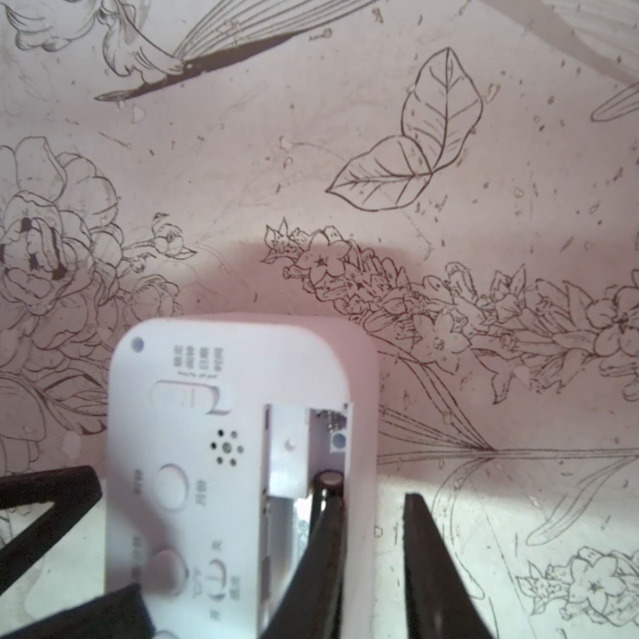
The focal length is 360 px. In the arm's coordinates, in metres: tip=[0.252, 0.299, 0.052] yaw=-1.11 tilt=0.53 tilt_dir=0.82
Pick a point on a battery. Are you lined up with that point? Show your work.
Battery: pixel (330, 478)
Going straight down, the gripper lands at: (399, 459)
Gap right in the picture: about -0.013 m
Gap up in the picture: about 0.008 m (measured parallel to the ground, though from here the point appears below the landing spot)
Picture right, in the arm's axes = (cos(yaw), sin(yaw)) = (cos(-1.11), sin(-1.11)) = (0.445, -0.896)
Picture up, in the arm's axes = (-sin(yaw), cos(yaw)) = (0.896, 0.445)
Move = gap right * picture right + gap up * picture up = -0.013 * (0.445, -0.896) + 0.008 * (0.896, 0.445) = (0.001, 0.015) m
Goal = tip + move = (0.252, 0.299) + (0.001, 0.015) = (0.253, 0.314) m
Length of the move = sqrt(0.001^2 + 0.015^2) = 0.015 m
Lined up (within 0.02 m)? 0.015 < 0.02, so yes
